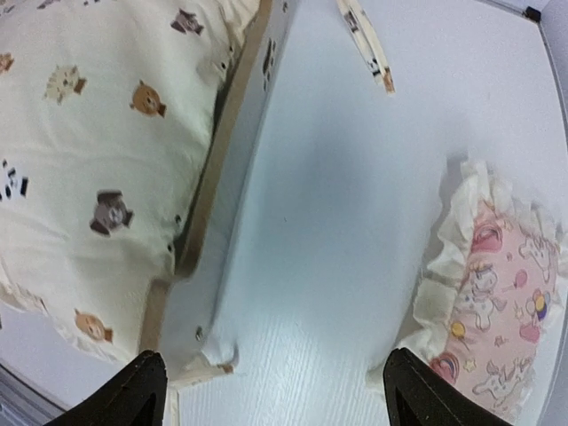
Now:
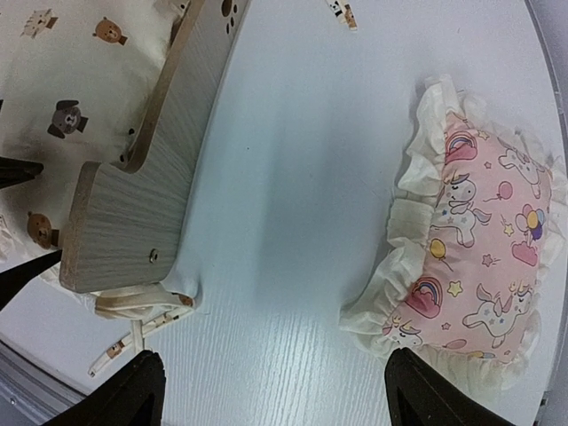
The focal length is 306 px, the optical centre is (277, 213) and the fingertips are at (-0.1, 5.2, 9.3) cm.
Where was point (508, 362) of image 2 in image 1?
[505, 414]
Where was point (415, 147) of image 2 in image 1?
[447, 234]
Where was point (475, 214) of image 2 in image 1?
[493, 302]
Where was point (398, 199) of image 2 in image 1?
[425, 279]
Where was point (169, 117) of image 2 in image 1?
[217, 205]
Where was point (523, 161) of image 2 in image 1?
[538, 247]
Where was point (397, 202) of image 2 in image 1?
[425, 283]
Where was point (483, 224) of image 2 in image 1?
[499, 310]
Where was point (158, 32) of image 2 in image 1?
[201, 102]
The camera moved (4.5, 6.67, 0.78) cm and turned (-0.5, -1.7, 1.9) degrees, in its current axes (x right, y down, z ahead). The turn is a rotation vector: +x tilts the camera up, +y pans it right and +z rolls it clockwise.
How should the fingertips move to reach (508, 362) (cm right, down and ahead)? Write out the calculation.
Match in image 1: (505, 414)
Lens distortion: too large to triangulate
Estimated depth ≈ 19.2 cm
Right of the camera ≈ 20.1 cm
Down from the camera ≈ 13.0 cm
Offset = (right, down, depth) − fingertips = (20.1, 13.0, 19.2) − (-0.1, 5.2, 9.3) = (20.2, 7.8, 9.9) cm
Between the fingers? no
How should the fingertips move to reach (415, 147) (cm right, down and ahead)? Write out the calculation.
Match in image 1: (447, 234)
Lens distortion: too large to triangulate
Estimated depth ≈ 24.7 cm
Right of the camera ≈ 12.2 cm
Down from the camera ≈ -5.8 cm
Offset = (right, down, depth) − fingertips = (12.2, -5.8, 24.7) − (-0.1, 5.2, 9.3) = (12.3, -11.0, 15.4) cm
Between the fingers? no
